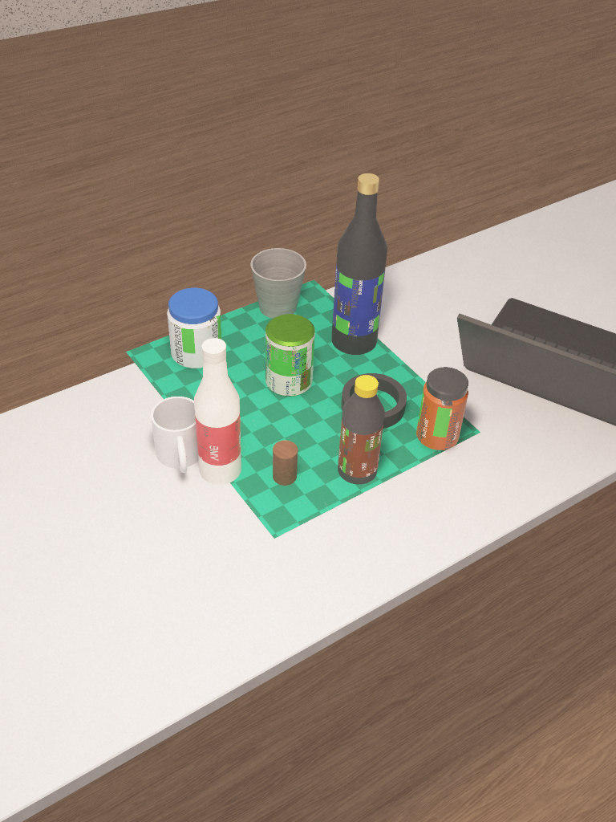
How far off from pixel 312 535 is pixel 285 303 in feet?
1.496

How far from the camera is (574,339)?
1.517m

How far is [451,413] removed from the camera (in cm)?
128.4

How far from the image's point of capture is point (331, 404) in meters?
1.405

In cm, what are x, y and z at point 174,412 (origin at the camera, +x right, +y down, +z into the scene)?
(-19.2, 0.2, 131.4)

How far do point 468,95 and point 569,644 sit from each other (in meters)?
2.745

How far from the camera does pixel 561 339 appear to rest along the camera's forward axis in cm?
151.4

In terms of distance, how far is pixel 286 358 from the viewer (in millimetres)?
1353

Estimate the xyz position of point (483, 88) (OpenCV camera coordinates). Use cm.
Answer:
(78.8, -144.8, 410.0)

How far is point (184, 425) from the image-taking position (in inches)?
52.48

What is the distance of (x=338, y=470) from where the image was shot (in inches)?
51.19

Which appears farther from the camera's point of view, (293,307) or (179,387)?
(293,307)

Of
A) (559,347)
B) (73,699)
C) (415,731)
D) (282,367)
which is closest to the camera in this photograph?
(73,699)

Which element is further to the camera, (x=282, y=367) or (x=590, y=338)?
(x=590, y=338)

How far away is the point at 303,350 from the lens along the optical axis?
4.428ft

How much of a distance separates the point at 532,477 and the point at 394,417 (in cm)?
21.9

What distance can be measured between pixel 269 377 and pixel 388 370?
0.654 feet
